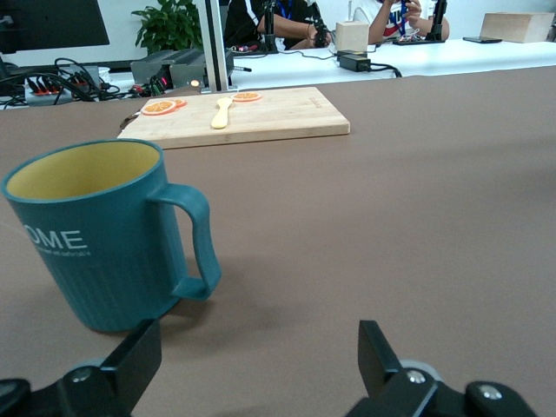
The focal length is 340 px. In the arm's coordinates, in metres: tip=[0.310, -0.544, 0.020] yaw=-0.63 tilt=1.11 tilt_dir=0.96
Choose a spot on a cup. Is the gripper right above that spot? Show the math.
Cup: at (93, 203)
Spot straight below the gripper: (264, 376)
Error right in the picture ≈ -0.076 m
Error up in the picture ≈ 0.031 m
Picture right, in the arm's axes = (cos(yaw), sin(yaw)) = (cos(-0.63), sin(-0.63)) = (0.808, -0.589)
Picture up, in the arm's axes = (-sin(yaw), cos(yaw)) = (0.589, 0.808)
Move = error right · picture right + error up · picture up = -0.076 · (0.808, -0.589) + 0.031 · (0.589, 0.808) = (-0.043, 0.070) m
Target = tip + move = (0.310, -0.544) + (-0.043, 0.070) = (0.267, -0.474) m
Length of the move = √((-0.043)² + 0.070²) = 0.082 m
Lined up (within 0.02 m)? 0.082 ≥ 0.02, so no
